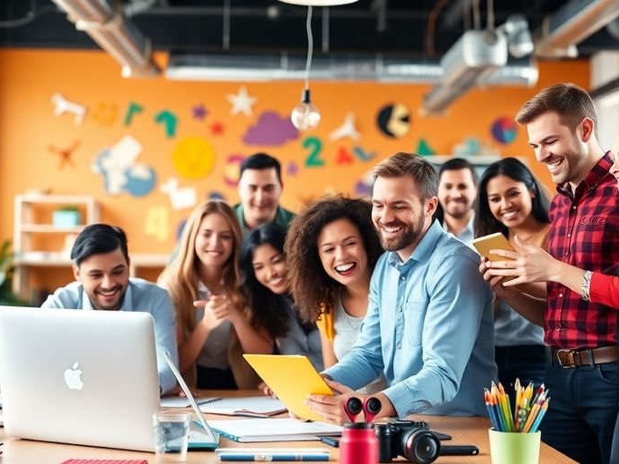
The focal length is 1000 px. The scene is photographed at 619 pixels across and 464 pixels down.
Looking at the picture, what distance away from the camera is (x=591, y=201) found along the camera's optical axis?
9.19 ft

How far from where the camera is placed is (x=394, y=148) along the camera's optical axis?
33.4 feet

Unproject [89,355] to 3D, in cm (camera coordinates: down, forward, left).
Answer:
(29, 236, 51)

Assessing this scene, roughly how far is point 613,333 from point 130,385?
1.28 meters

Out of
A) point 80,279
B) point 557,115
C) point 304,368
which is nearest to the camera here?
point 304,368

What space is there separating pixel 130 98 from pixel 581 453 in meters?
7.87

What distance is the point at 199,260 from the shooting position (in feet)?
13.1

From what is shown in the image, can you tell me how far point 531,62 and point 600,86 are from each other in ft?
4.99

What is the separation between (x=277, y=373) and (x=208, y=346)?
1.46 metres

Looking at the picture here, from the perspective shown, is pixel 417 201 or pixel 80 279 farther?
pixel 80 279

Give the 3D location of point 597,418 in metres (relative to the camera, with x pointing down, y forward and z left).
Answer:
(0.51, 2.70, -0.78)

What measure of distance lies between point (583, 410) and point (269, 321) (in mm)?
1370

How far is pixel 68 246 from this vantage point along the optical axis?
31.6ft

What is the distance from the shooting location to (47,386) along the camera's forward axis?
2442 mm

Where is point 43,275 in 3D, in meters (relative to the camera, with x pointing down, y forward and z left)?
(0.42, 9.80, 2.57)

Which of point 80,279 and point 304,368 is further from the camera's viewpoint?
point 80,279

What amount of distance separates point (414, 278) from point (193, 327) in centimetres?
136

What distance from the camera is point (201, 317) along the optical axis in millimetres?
3959

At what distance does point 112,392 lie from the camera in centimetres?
235

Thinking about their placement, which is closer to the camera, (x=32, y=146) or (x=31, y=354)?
(x=31, y=354)

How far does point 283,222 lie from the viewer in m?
4.80

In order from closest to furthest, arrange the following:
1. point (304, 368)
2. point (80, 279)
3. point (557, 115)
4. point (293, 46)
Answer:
point (304, 368) → point (557, 115) → point (80, 279) → point (293, 46)

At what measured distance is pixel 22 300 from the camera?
921cm
